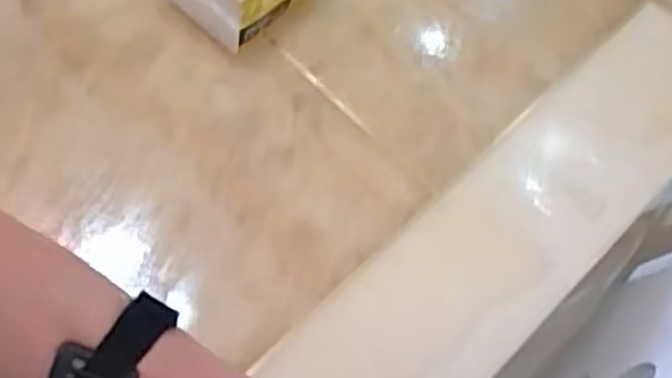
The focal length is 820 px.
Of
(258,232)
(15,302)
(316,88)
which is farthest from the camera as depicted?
(316,88)

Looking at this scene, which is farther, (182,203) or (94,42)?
(94,42)

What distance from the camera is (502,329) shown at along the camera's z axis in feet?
2.129

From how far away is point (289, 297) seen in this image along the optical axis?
620 millimetres

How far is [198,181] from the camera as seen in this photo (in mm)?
638

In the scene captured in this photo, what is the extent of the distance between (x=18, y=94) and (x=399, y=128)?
12.68 inches

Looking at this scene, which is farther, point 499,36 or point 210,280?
point 499,36

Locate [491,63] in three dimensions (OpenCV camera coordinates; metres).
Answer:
(0.140, -0.114, 0.747)

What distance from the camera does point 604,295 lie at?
2.406ft

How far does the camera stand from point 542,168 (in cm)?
69.9

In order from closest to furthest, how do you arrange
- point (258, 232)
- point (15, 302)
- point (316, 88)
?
point (15, 302)
point (258, 232)
point (316, 88)

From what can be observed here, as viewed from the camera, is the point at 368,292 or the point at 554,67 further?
the point at 554,67

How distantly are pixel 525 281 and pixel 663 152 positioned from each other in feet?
0.588

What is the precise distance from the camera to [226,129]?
66.8 centimetres

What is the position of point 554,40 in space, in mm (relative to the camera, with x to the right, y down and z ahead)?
(200, -138, 763)

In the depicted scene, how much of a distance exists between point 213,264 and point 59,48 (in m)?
0.239

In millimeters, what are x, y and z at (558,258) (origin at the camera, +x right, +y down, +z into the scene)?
(171, 53, 656)

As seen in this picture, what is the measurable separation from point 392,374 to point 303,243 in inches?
4.95

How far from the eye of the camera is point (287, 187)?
0.647m

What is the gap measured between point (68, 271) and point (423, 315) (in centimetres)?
35.7

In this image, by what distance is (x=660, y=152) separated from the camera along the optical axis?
2.356ft

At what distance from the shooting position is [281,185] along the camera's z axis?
645 millimetres

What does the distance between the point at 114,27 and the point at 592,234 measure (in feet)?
1.438
